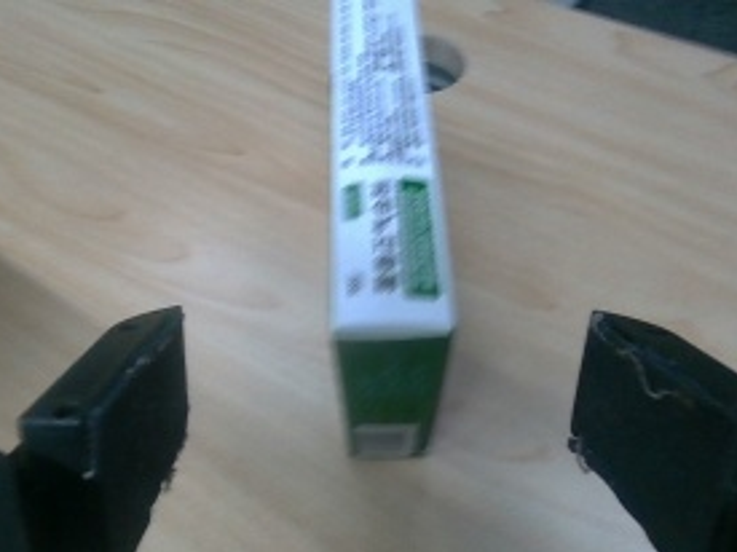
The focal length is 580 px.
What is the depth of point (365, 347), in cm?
13.4
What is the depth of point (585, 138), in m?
0.279
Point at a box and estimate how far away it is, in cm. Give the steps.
Location: (392, 282)
Endpoints: (330, 229), (443, 229)
Span in the image = 443 − 330 = 113 px
True span ≈ 2.7 cm
Depth = focal length × true span ÷ span in the image = 580 × 2.7 ÷ 113 = 13.9 cm
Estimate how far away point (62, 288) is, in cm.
25.3
